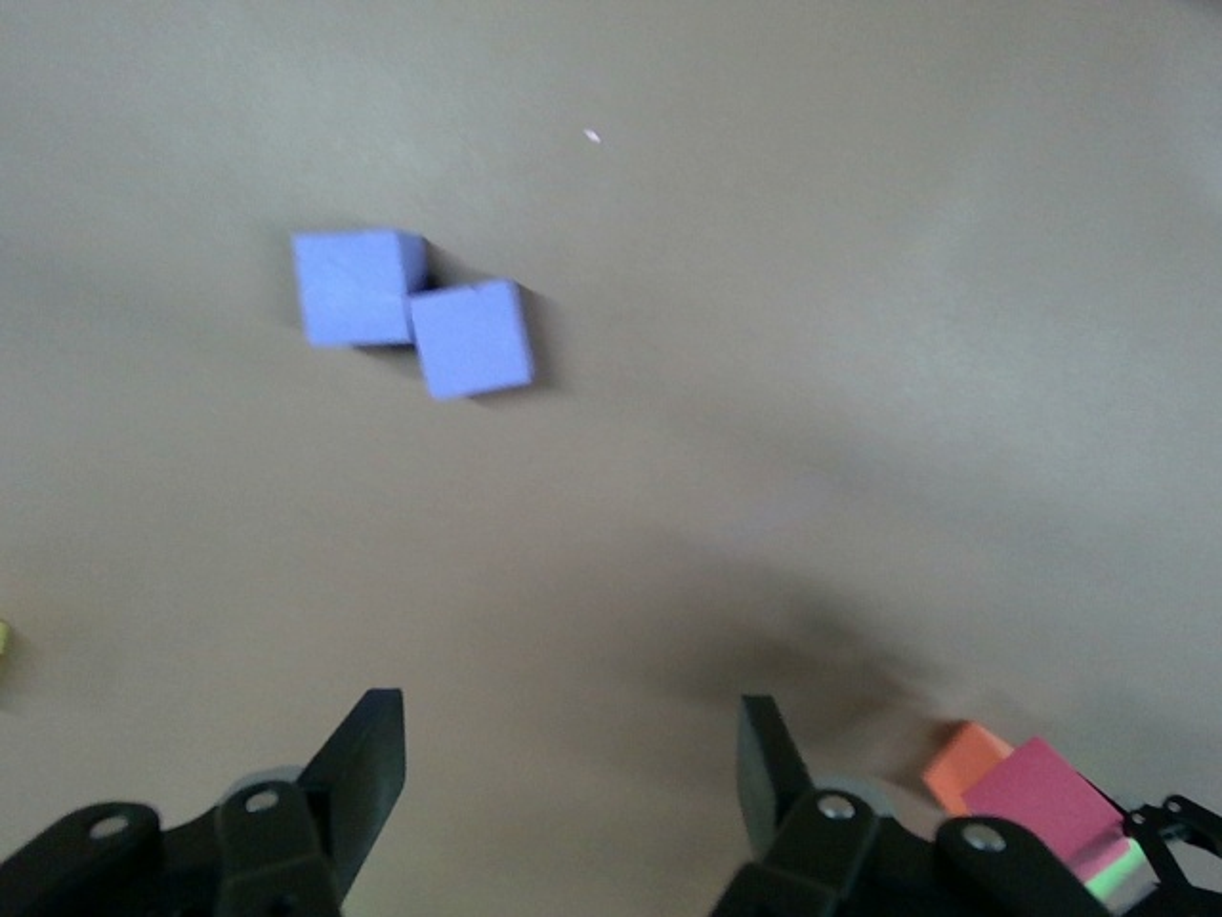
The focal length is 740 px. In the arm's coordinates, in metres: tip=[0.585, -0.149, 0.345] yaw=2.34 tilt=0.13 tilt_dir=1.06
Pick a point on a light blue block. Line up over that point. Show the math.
Light blue block: at (358, 277)
Where the gripper would land: (581, 447)
Offset right in the image ≈ -0.122 m
Offset up in the image ≈ 0.114 m
Image right, in the arm's axes = (cos(yaw), sin(yaw)) = (cos(2.34), sin(2.34)) = (-0.696, 0.718)
Image up, in the arm's axes = (-sin(yaw), cos(yaw)) = (-0.718, -0.696)
Move = offset right · image right + offset up · image up = -0.122 · (-0.696, 0.718) + 0.114 · (-0.718, -0.696) = (0.003, -0.167) m
Target = tip + move = (0.585, -0.149) + (0.003, -0.167) = (0.588, -0.316) m
Distance to move = √(0.003² + (-0.167)²) = 0.167 m
Lined up before the move (within 0.02 m)? 0.167 ≥ 0.02, so no
